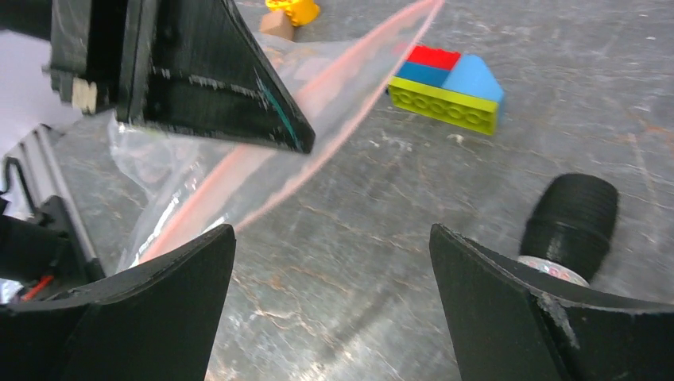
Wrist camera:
> What's the range from the camera to the spot at pixel (237,44)? (Unit: mm) Leave out the unit.
147
> What's the range from the camera to the spot at pixel (387,317)? (Unit: mm) Leave out the unit.
247
> What's the range from the camera to the spot at pixel (517,105)? (Unit: mm) Leave out the unit.
284
> What's the range from the camera to the spot at pixel (331,101)? (Unit: mm) Leave out the unit.
176
> What's the range from the camera to the spot at pixel (107,58)? (Unit: mm) Leave out the unit.
122
> What's the range from the camera to the spot at pixel (625,152)? (Unit: mm) Leave out the unit.
239
